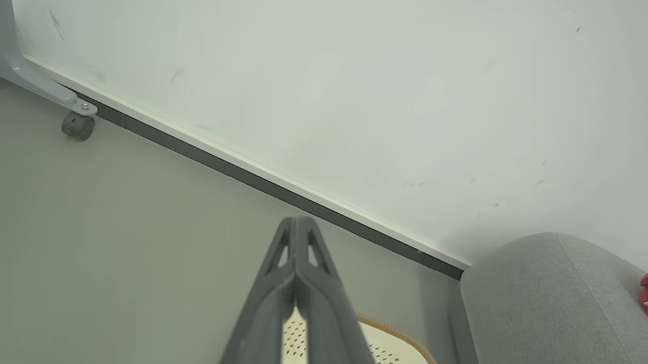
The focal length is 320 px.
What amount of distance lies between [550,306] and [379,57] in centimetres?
51.4

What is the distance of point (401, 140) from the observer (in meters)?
0.676

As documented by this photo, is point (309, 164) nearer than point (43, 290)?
No

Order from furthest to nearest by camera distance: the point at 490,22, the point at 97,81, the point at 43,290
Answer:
the point at 97,81 > the point at 490,22 > the point at 43,290

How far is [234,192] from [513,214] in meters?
0.652

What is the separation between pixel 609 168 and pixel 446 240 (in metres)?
0.354

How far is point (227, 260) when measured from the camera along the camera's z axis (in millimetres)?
589

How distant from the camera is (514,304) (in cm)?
56.4

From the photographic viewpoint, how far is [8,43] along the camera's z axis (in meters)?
0.533

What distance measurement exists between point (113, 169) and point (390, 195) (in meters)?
0.609

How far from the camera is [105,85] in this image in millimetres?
646

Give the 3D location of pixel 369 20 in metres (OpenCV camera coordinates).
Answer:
(0.077, -0.273, 0.563)

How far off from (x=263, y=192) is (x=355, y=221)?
24.2 centimetres

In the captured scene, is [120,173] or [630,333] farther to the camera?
[120,173]

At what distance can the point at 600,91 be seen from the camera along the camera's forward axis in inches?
23.48

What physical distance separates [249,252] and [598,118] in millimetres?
718

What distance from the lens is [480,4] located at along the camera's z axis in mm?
541

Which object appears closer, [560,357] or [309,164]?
[560,357]

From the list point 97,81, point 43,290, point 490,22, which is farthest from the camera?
point 97,81

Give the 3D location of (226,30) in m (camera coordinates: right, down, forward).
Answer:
(-0.178, -0.278, 0.582)

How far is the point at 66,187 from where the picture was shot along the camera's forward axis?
527 mm

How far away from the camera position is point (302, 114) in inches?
25.90

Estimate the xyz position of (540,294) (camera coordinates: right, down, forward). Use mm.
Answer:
(372, 194, 540)
